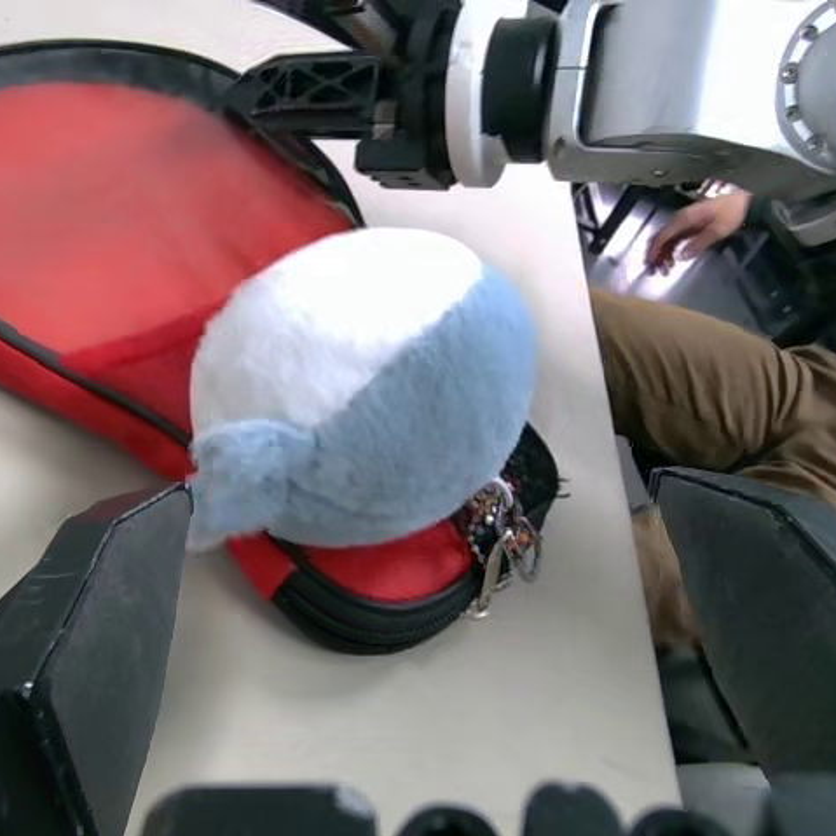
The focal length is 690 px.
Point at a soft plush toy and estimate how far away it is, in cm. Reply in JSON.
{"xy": [362, 383], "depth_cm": 13.7}
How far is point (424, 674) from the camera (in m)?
0.18
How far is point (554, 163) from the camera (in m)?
0.22
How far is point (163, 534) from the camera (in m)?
0.09
